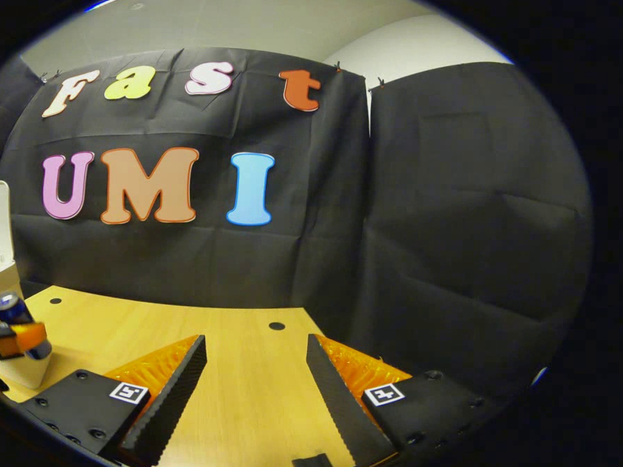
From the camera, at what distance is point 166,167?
0.689m

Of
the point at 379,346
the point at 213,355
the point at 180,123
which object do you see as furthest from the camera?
the point at 379,346

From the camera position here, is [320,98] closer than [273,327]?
No

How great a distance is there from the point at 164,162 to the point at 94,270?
1.856ft

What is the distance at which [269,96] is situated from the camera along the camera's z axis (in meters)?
0.810

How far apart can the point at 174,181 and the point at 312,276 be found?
0.696 m

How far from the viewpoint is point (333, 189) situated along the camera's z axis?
963mm

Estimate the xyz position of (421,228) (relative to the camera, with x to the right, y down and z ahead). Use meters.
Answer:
(0.394, -0.030, 0.759)

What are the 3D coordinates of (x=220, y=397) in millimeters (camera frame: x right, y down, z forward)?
(-166, 388, 334)

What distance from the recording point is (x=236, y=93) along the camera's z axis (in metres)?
0.756

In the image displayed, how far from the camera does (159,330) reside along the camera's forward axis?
20.78 inches

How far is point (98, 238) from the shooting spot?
58.8 centimetres

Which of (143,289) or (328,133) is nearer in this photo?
(143,289)

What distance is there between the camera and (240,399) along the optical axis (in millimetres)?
345

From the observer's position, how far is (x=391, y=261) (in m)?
0.859

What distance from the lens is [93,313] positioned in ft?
1.532

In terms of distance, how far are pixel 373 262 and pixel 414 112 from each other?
741 mm

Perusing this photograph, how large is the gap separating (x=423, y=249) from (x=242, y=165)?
2.407 feet

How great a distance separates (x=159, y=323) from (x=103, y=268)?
0.367 m

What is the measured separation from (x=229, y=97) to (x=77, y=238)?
0.893 meters

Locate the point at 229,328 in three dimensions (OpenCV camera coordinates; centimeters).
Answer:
(-25.9, 35.5, 66.3)

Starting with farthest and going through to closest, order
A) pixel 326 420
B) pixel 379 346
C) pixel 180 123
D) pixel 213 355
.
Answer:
1. pixel 379 346
2. pixel 180 123
3. pixel 213 355
4. pixel 326 420

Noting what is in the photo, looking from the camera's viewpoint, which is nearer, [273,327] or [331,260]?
[273,327]
